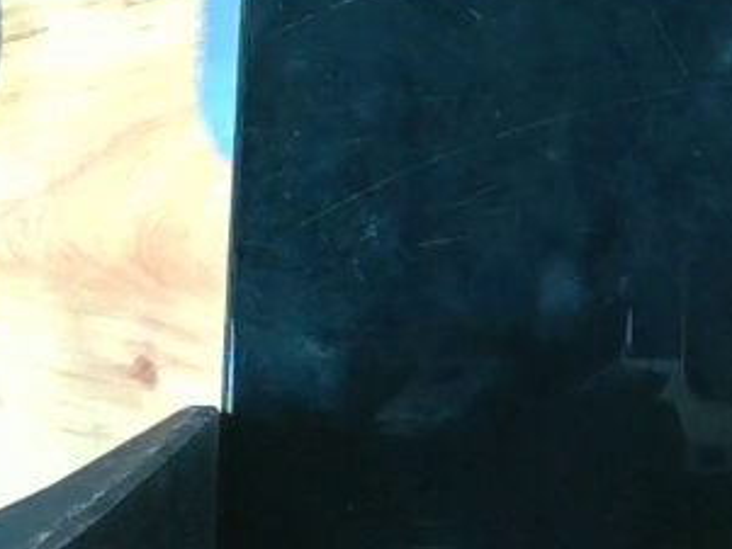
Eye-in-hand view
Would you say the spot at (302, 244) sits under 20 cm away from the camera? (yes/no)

yes

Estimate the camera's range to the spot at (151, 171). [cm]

40.6 cm

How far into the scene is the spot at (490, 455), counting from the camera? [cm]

12.2 cm

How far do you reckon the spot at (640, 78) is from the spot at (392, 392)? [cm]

4.7 cm

